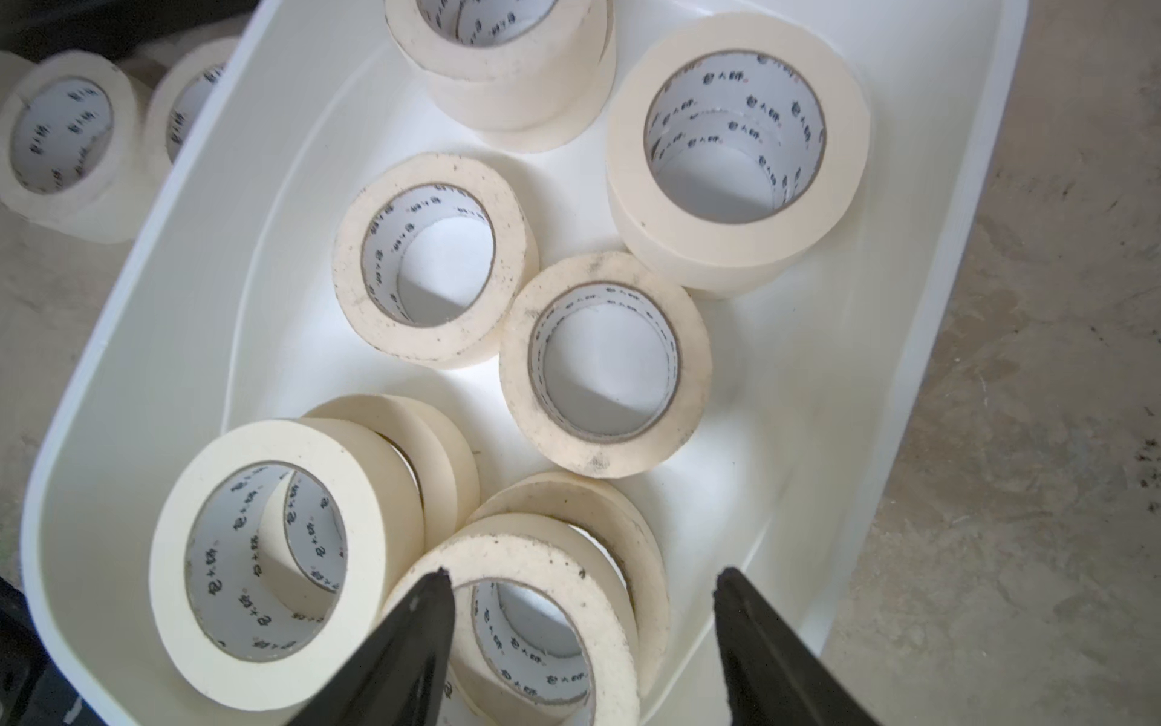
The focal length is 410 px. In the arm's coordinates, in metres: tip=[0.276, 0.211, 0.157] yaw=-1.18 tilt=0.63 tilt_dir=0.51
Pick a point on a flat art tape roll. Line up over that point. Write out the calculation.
Flat art tape roll: at (541, 553)
Spot straight below the gripper: (599, 508)
Offset right in the picture ≈ -0.023 m
Offset up in the picture ≈ -0.011 m
Picture right, in the arm's axes = (cos(yaw), sin(yaw)) = (cos(-1.18), sin(-1.18)) = (0.381, -0.925)
Picture up, in the arm's axes = (-sin(yaw), cos(yaw)) = (0.925, 0.381)
Move = offset right × picture right + offset up × picture up = -0.023 × (0.381, -0.925) + (-0.011) × (0.925, 0.381) = (-0.019, 0.017) m
Target = tip + move = (0.276, 0.211) + (-0.019, 0.017) = (0.257, 0.228) m
Length of the move = √((-0.019)² + 0.017²) = 0.025 m
Already lined up (within 0.02 m)? 0.025 ≥ 0.02, so no
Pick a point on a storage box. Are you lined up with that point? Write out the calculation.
Storage box: at (188, 282)
Spot straight below the gripper: (599, 508)
Offset right in the picture ≈ -0.209 m
Offset up in the picture ≈ 0.104 m
Picture right, in the arm's axes = (cos(yaw), sin(yaw)) = (cos(-1.18), sin(-1.18)) = (0.381, -0.925)
Picture up, in the arm's axes = (-sin(yaw), cos(yaw)) = (0.925, 0.381)
Move = offset right × picture right + offset up × picture up = -0.209 × (0.381, -0.925) + 0.104 × (0.925, 0.381) = (0.017, 0.233) m
Target = tip + move = (0.276, 0.211) + (0.017, 0.233) = (0.293, 0.444) m
Length of the move = √(0.017² + 0.233²) = 0.234 m
Lined up (within 0.02 m)? 0.234 ≥ 0.02, so no
